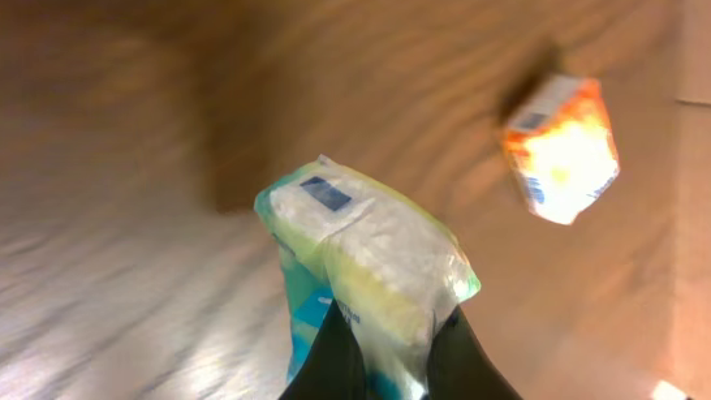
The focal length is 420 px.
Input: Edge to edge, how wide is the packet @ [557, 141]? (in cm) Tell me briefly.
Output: Around 6.2 centimeters across.
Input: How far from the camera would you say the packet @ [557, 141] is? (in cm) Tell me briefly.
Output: Somewhere near 22.8 centimeters.
